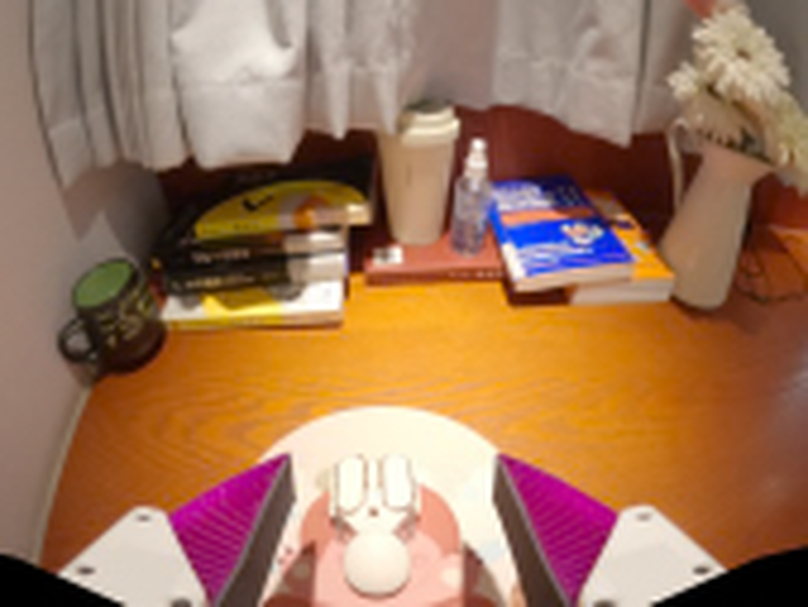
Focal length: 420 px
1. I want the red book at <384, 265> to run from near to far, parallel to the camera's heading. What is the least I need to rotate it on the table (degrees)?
89
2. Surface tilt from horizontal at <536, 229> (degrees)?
6
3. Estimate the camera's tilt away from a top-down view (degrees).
48
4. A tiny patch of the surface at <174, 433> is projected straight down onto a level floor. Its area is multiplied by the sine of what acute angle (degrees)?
90
